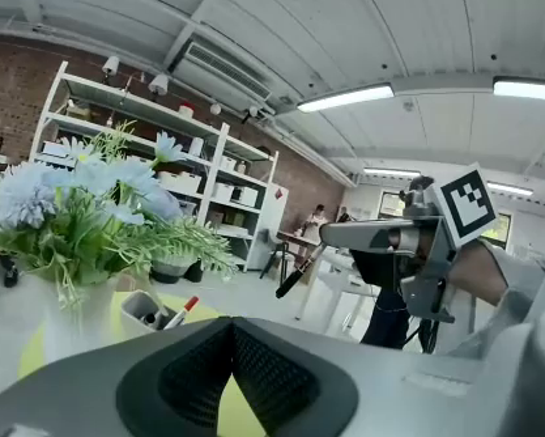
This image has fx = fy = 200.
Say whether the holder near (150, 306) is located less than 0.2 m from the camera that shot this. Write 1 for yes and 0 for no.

0

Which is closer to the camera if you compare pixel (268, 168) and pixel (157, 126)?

pixel (157, 126)

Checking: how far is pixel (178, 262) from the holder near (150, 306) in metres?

1.55 m

